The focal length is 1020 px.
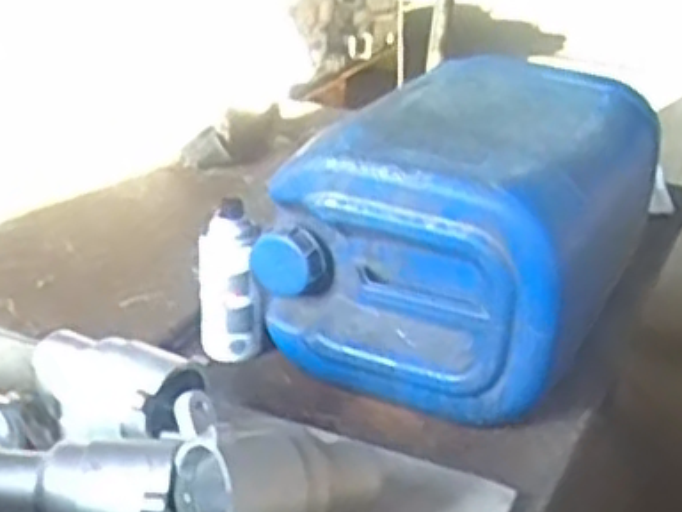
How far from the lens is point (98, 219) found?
4.130 feet

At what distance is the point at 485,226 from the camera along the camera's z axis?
0.834 m

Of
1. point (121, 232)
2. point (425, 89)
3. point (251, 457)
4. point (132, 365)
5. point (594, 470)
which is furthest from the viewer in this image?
point (594, 470)

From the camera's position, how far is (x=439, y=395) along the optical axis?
901 mm

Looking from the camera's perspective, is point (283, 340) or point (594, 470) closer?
point (283, 340)

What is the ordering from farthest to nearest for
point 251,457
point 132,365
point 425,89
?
point 425,89, point 132,365, point 251,457

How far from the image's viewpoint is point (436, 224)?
0.841m

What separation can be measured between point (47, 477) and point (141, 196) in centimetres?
68.7

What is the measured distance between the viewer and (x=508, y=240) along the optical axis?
0.837 m

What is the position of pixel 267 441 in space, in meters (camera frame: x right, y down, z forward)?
(-0.047, 0.118, 0.650)

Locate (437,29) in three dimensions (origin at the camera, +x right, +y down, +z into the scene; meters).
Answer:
(0.202, -0.472, 2.112)

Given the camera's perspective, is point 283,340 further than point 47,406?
Yes

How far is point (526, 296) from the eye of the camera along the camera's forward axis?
0.849 m

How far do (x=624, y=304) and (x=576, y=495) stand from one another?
304 millimetres

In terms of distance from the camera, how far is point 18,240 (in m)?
1.194

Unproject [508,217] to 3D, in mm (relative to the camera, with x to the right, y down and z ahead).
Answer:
(138, -31, 832)

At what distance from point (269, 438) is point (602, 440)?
3.046ft

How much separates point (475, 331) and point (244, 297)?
236 millimetres

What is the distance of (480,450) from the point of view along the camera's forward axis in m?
0.884

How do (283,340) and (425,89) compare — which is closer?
(283,340)

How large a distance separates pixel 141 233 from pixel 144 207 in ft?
0.172

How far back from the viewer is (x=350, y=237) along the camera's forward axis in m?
0.928

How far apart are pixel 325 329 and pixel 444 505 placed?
21.5 cm
